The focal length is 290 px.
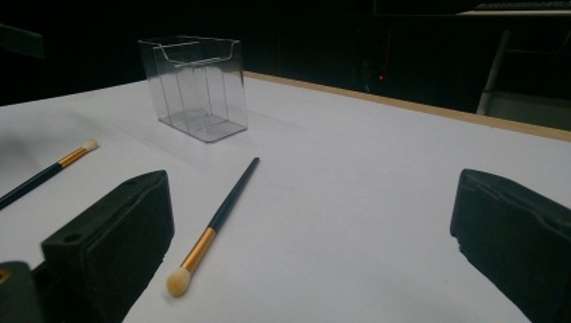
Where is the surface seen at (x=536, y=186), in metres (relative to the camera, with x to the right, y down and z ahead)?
(0.206, 0.020, 0.237)

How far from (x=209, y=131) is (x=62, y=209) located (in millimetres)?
151

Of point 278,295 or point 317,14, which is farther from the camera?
point 317,14

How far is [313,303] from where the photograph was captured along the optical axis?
0.151m

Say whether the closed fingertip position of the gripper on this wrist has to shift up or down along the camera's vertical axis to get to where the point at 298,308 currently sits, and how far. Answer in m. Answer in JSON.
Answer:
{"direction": "down", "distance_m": 0.069}

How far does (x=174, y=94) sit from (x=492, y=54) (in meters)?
1.536

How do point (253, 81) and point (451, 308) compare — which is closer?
point (451, 308)

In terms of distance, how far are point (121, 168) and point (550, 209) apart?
0.306 metres

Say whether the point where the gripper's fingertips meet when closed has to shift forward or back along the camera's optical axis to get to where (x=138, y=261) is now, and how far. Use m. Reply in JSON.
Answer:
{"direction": "back", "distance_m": 0.043}

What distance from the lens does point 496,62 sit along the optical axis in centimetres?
133.2

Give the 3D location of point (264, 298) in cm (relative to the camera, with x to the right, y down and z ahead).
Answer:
(-1.1, 7.2, 15.5)

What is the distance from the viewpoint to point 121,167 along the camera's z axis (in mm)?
283

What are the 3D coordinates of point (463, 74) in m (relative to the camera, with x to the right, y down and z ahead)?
(0.884, -0.429, 1.438)

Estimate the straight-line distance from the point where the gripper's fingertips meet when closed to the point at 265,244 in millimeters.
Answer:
93

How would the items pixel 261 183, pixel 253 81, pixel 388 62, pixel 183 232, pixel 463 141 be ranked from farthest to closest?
1. pixel 388 62
2. pixel 253 81
3. pixel 463 141
4. pixel 261 183
5. pixel 183 232

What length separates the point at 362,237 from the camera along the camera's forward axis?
0.192 metres

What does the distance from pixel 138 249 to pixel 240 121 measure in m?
0.289

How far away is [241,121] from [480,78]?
149.5 cm

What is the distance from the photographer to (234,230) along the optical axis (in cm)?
20.1

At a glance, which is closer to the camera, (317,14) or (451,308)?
(451,308)

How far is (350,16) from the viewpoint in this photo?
1.161 m

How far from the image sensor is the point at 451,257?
0.175 metres

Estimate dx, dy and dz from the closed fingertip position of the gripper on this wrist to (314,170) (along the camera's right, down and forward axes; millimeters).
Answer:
(18, 2, 158)

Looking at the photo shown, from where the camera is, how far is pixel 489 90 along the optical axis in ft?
4.583

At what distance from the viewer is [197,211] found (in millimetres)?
220

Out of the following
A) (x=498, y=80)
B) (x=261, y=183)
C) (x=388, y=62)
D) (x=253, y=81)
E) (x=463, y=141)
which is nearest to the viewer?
(x=261, y=183)

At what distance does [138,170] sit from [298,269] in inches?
7.53
